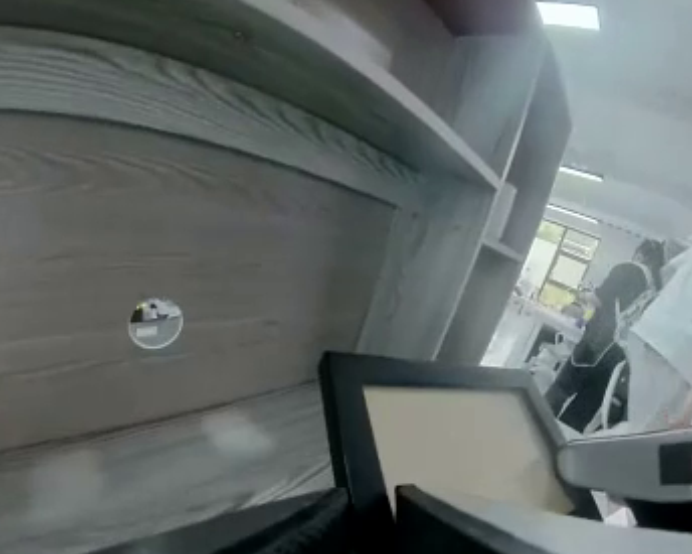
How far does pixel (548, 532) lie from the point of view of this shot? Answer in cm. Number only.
5.1
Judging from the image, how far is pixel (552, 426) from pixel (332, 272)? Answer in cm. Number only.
30.8
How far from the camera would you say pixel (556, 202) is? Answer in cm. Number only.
482.7
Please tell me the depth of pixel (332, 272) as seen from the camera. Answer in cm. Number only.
39.8
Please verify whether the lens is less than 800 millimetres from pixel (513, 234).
Yep.
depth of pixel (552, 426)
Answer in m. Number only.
0.133
